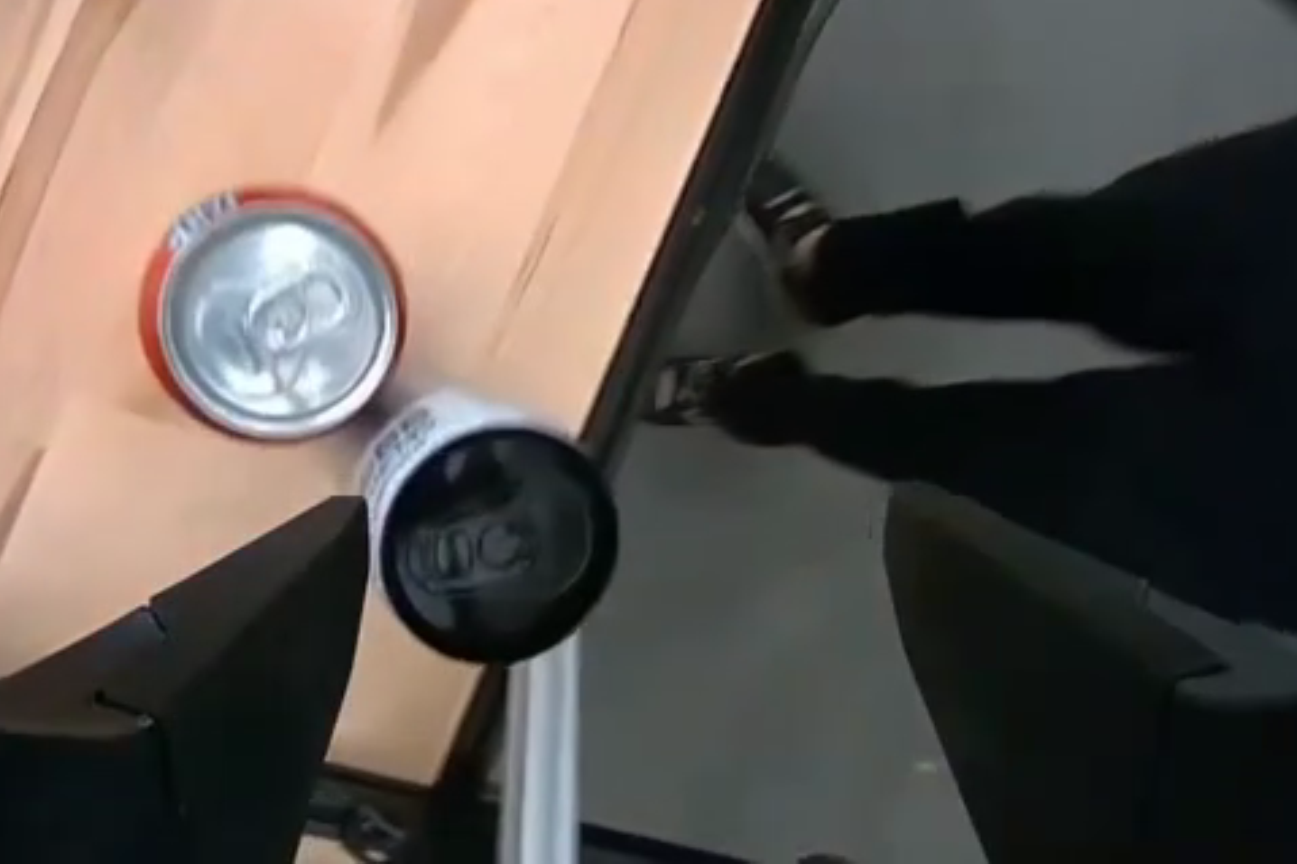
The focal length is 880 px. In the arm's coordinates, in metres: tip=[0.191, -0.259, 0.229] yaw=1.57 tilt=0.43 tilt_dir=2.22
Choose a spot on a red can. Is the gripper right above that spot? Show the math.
Red can: pixel (274, 318)
Going straight down, the gripper lands at: (443, 439)
Offset right in the picture ≈ -0.032 m
Offset up in the picture ≈ 0.026 m
Picture right, in the arm's axes = (cos(yaw), sin(yaw)) = (cos(1.57), sin(1.57)) = (0.001, 1.000)
Picture up, in the arm's axes = (-sin(yaw), cos(yaw)) = (-1.000, 0.001)
Move = offset right × picture right + offset up × picture up = -0.032 × (0.001, 1.000) + 0.026 × (-1.000, 0.001) = (-0.026, -0.032) m
Target = tip + move = (0.191, -0.259) + (-0.026, -0.032) = (0.165, -0.291) m
Distance to move = √((-0.026)² + (-0.032)²) = 0.041 m
Lined up (within 0.02 m)? 0.041 ≥ 0.02, so no
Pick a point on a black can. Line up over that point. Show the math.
Black can: pixel (494, 540)
Going straight down, the gripper lands at: (443, 439)
Offset right in the picture ≈ 0.012 m
Offset up in the picture ≈ -0.024 m
Picture right, in the arm's axes = (cos(yaw), sin(yaw)) = (cos(1.57), sin(1.57)) = (0.001, 1.000)
Picture up, in the arm's axes = (-sin(yaw), cos(yaw)) = (-1.000, 0.001)
Move = offset right × picture right + offset up × picture up = 0.012 × (0.001, 1.000) + (-0.024) × (-1.000, 0.001) = (0.024, 0.012) m
Target = tip + move = (0.191, -0.259) + (0.024, 0.012) = (0.215, -0.247) m
Distance to move = √(0.024² + 0.012²) = 0.027 m
Lined up already (within 0.02 m)? 0.027 ≥ 0.02, so no
